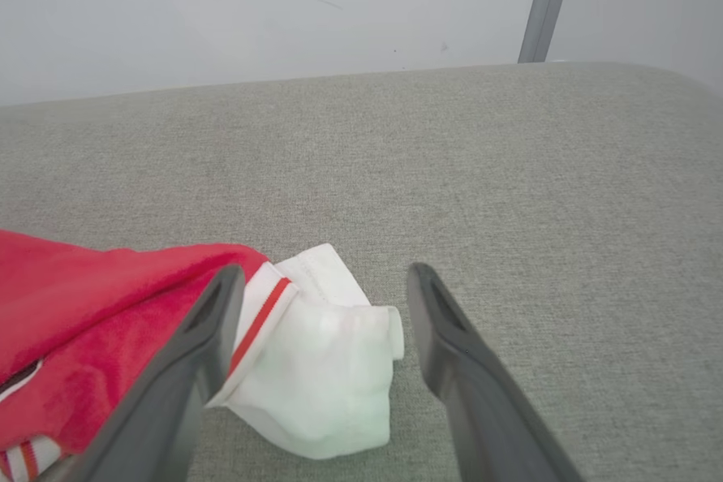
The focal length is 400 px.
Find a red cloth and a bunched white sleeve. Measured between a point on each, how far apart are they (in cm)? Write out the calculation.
Red cloth: at (81, 379), depth ~ 13.3 cm
Bunched white sleeve: at (325, 379), depth ~ 15.0 cm
Difference in the image plane ~ 8.2 cm
Depth difference = 15.0 - 13.3 = 1.7 cm
Total distance = sqrt(difference in the image plane**2 + depth difference**2) = sqrt(8.2**2 + 1.7**2) = 8.4 cm
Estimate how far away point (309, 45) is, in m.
0.543
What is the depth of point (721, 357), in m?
0.168
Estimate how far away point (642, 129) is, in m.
0.290
